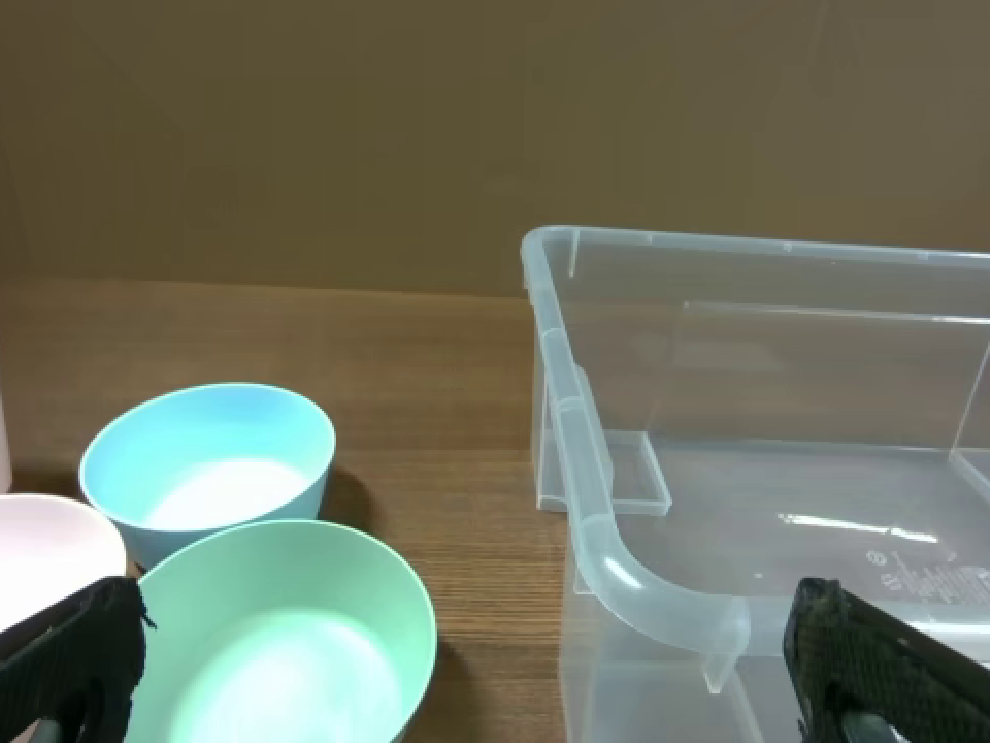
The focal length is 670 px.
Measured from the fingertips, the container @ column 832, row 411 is 397 mm away.
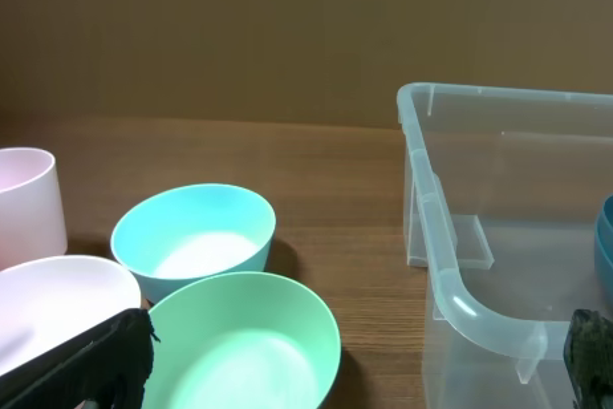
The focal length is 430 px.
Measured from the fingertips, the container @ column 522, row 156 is 338 mm away.
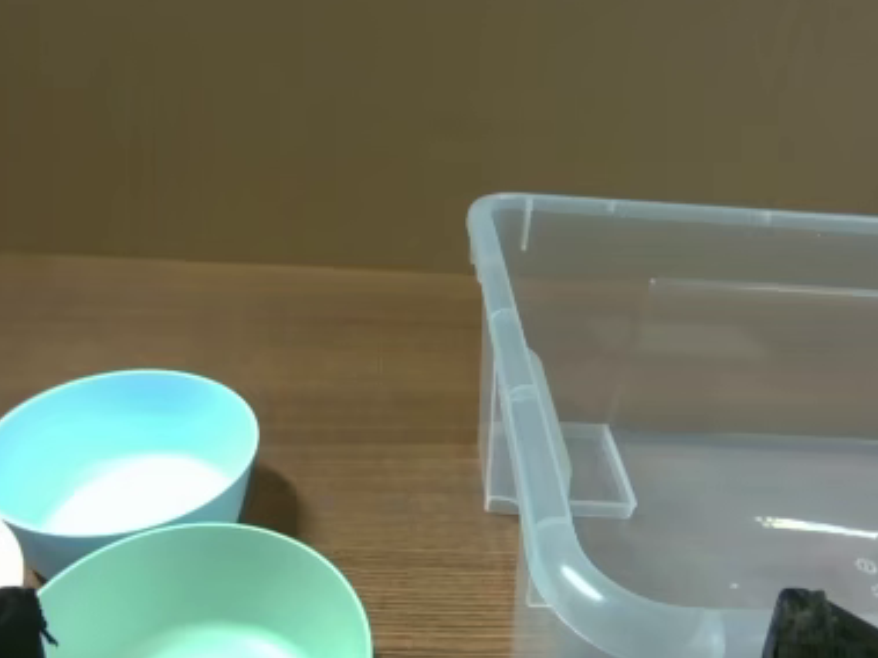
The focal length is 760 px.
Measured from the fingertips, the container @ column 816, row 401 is 397 mm away.
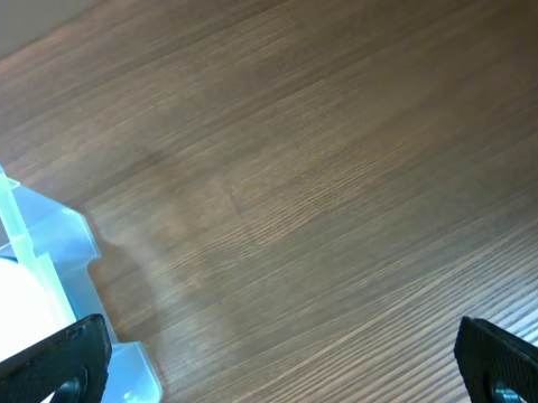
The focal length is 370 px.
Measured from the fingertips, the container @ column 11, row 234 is 277 mm away.
